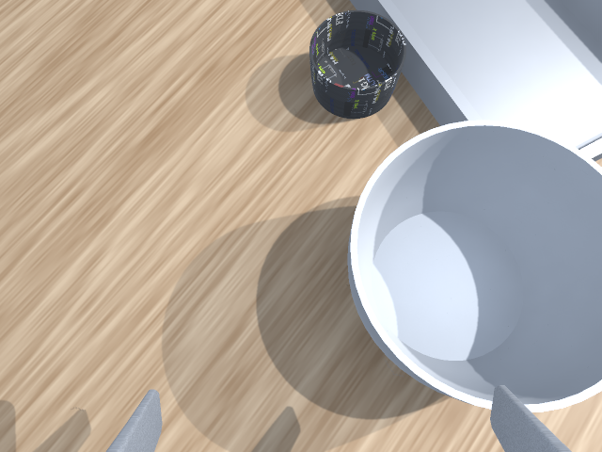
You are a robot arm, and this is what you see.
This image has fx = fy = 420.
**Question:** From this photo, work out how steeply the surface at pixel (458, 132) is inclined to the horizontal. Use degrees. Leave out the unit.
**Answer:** 89

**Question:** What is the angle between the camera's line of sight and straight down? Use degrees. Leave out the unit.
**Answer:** 18

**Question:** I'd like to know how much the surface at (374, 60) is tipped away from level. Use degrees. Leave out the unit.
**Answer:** 0

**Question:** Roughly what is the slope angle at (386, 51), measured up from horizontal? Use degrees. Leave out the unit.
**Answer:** 86

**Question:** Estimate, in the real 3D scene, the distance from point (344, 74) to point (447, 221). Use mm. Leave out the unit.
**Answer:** 115

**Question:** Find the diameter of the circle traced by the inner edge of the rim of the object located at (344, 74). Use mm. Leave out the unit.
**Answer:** 54

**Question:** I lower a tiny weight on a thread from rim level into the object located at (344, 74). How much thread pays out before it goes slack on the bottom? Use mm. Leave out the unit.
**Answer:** 28

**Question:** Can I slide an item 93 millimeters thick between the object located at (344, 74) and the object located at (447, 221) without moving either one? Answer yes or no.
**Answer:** no

